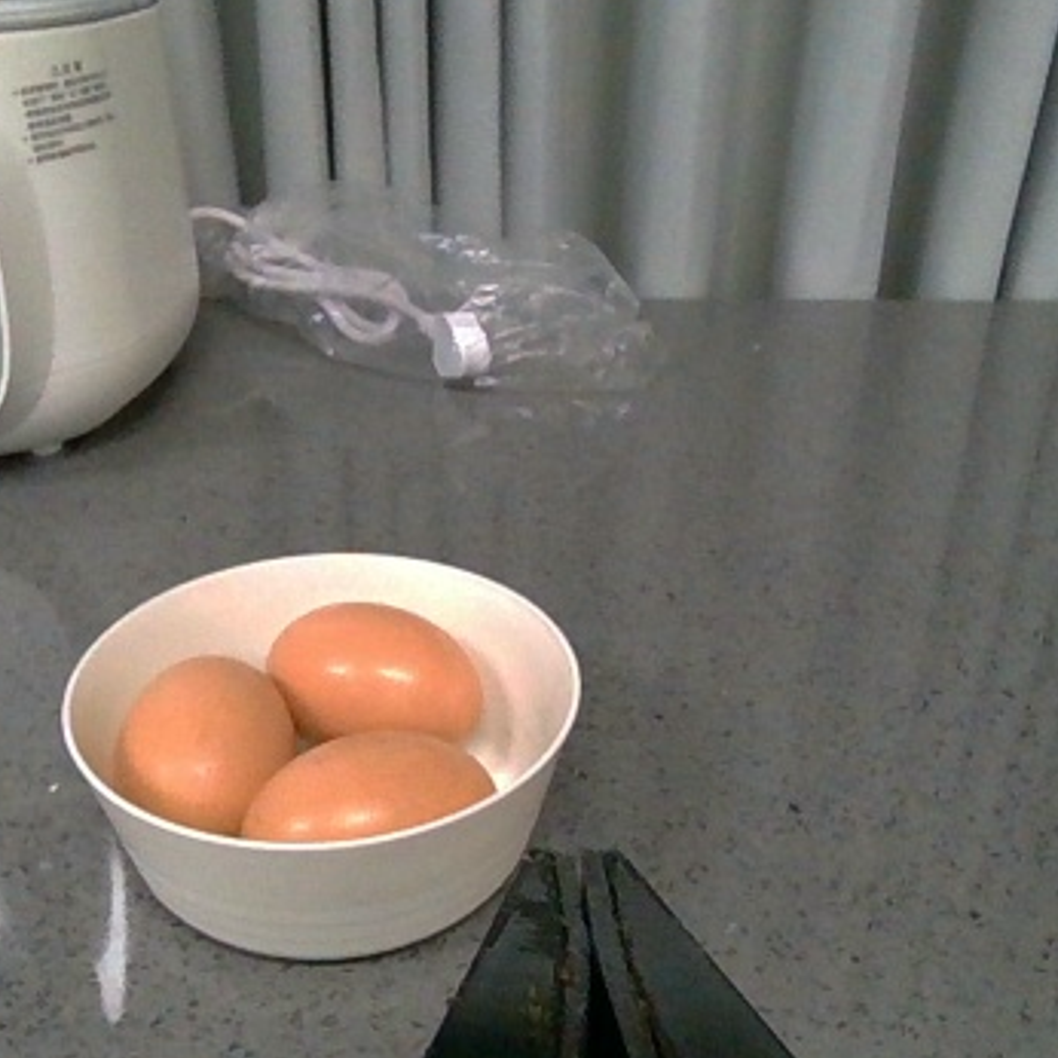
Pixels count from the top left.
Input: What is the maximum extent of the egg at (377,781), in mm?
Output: 50
